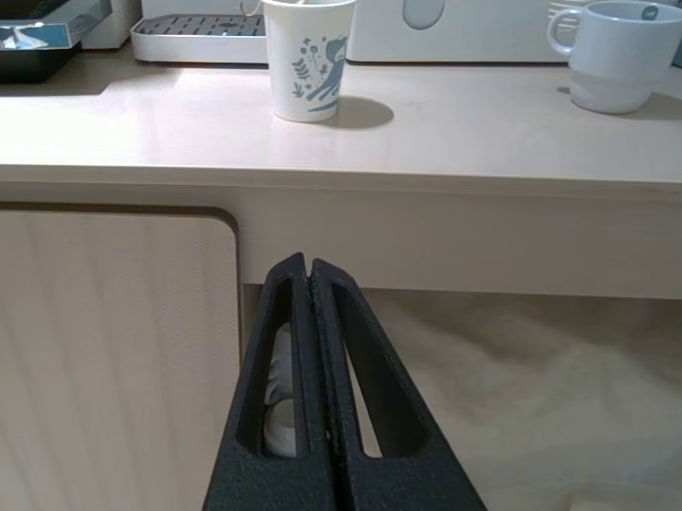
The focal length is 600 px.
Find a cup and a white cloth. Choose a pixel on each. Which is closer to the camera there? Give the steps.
Cup: at (629, 31), depth ≈ 45.6 cm
White cloth: at (638, 413), depth ≈ 68.2 cm
Compare the depths: 45.6 < 68.2
Answer: cup
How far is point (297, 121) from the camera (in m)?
0.486
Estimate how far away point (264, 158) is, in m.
0.432
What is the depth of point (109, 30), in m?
0.626
